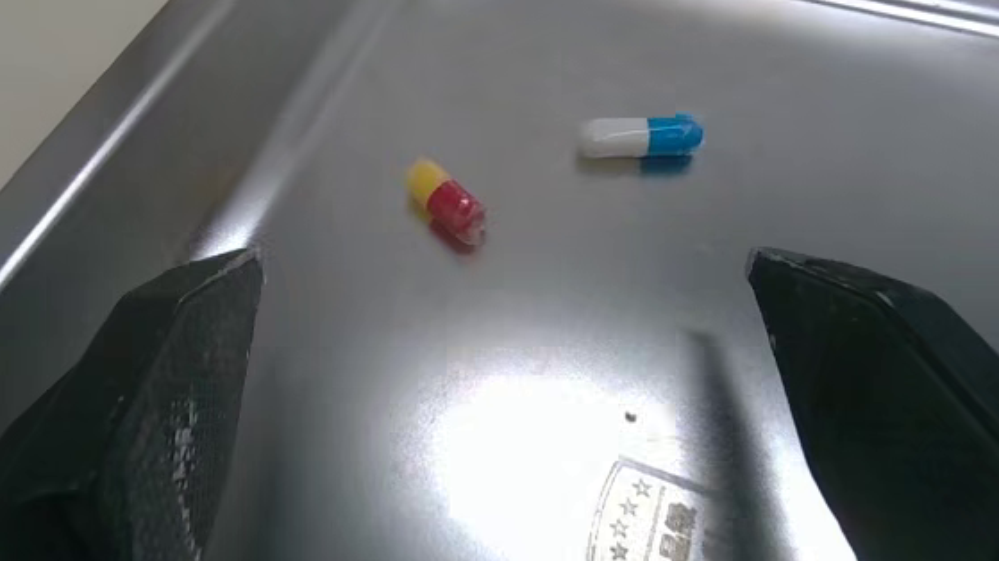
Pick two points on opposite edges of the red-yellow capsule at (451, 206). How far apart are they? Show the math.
Real size ≈ 1.8 cm
Opposite edges: (409, 169), (483, 234)
Size in the image = √((483 - 409)² + (234 - 169)²) = 98 px
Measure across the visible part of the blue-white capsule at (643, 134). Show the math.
Real size ≈ 2.3 cm
Opposite edges: (579, 134), (703, 134)
Size in the image = 703 - 579 = 124 px
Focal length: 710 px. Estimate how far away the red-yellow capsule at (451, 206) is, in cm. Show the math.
Distance = focal length · real size / size in the image = 710 · 1.8 / 98 = 13.0 cm
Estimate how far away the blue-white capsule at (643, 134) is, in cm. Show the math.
Distance = focal length · real size / size in the image = 710 · 2.3 / 124 = 13.2 cm
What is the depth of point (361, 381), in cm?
11.4
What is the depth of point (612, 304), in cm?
12.1
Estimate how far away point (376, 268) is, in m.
0.13
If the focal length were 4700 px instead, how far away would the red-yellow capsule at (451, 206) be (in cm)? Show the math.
Distance = focal length · real size / size in the image = 4700 · 1.8 / 98 = 86.3 cm
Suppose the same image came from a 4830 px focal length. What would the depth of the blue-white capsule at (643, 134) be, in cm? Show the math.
Distance = focal length · real size / size in the image = 4830 · 2.3 / 124 = 89.6 cm
